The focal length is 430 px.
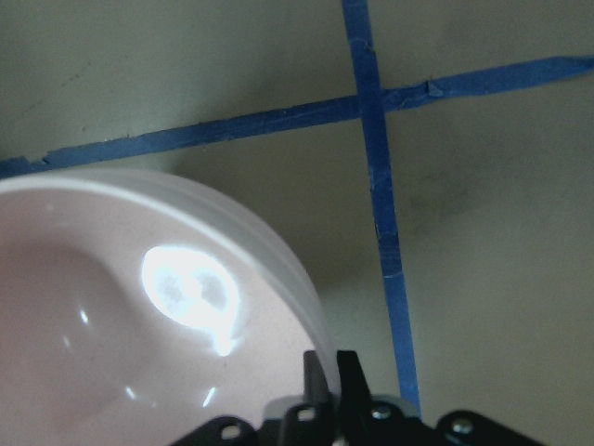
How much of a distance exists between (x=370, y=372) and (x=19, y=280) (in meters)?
0.17

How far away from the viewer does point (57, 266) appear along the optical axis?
0.17m

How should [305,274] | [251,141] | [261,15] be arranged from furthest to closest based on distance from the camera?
1. [251,141]
2. [261,15]
3. [305,274]

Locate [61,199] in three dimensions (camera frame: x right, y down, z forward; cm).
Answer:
(-8.9, -0.8, 15.7)

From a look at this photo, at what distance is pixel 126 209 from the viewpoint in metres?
0.16

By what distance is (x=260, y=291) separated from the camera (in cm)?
17.4

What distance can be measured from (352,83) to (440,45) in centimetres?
3.7

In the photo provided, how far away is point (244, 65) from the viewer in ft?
0.62

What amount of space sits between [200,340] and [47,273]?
69mm

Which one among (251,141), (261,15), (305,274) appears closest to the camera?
(305,274)

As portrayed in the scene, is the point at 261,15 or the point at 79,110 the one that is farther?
the point at 79,110

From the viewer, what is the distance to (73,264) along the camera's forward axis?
177 millimetres

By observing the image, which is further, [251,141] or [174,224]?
[251,141]

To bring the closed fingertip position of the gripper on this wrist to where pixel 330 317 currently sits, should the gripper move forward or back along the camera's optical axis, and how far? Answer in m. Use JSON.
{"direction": "forward", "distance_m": 0.067}

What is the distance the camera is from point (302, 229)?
0.695 ft

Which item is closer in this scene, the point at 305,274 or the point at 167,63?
the point at 305,274

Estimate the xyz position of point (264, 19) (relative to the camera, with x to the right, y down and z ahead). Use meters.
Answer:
(-0.016, -0.084, 0.180)

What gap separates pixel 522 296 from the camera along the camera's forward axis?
0.654 feet

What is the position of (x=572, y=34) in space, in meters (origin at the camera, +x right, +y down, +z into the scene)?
(0.100, -0.069, 0.158)

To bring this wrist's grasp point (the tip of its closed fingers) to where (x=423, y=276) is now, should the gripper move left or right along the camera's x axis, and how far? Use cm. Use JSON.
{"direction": "right", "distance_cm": 4.8}

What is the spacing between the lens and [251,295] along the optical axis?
6.99 inches

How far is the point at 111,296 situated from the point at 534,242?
7.37 inches

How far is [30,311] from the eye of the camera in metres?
0.17

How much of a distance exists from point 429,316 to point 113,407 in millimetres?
152

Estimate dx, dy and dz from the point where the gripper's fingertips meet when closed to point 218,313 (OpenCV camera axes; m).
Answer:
(-0.048, -0.019, 0.029)

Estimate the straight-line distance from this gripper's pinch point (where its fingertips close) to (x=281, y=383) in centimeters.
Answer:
2.8
